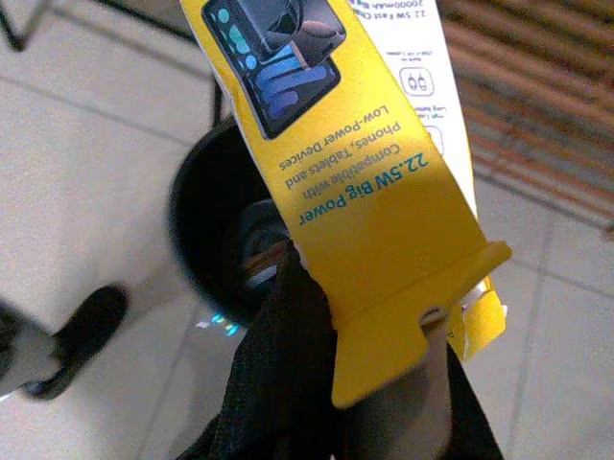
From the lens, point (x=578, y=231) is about 27.7in away.
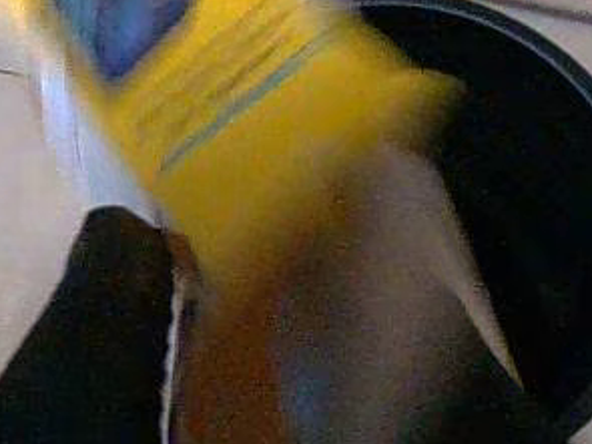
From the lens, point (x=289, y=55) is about 3.8in away.
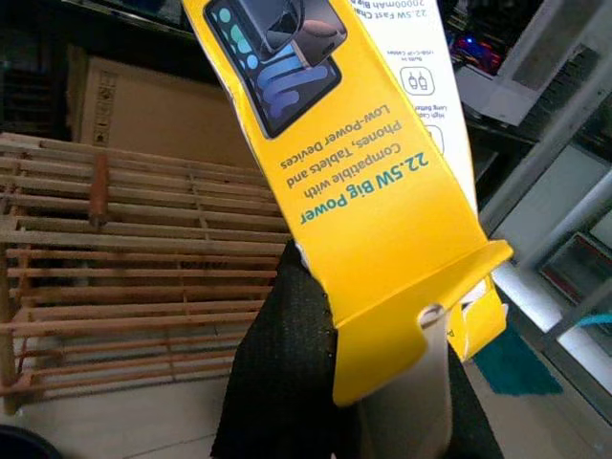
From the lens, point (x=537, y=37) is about 38.8in away.
